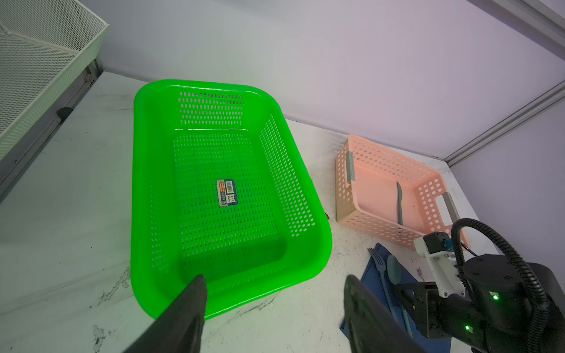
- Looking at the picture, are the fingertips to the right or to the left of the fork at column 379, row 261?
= left
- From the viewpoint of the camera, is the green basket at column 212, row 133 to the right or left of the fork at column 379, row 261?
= left
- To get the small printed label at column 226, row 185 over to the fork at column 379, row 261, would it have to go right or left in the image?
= right
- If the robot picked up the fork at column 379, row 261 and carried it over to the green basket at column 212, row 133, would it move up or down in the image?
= up
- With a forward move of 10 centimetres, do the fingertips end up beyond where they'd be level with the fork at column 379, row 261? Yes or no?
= No
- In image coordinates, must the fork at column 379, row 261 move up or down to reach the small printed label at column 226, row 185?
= up
